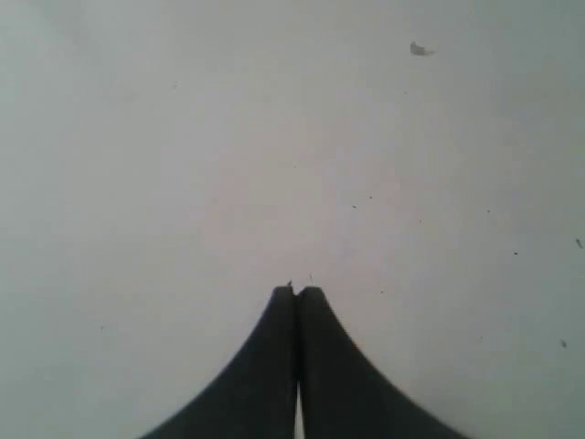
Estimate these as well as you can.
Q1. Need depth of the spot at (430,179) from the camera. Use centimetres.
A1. 33.7 centimetres

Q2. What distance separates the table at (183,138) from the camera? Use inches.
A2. 15.9 inches

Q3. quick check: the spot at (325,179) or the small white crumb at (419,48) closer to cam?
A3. The spot at (325,179)

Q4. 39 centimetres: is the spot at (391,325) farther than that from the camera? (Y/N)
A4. N

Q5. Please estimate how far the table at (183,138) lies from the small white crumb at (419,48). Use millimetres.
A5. 273 millimetres

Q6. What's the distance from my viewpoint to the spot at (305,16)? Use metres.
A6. 0.581 metres

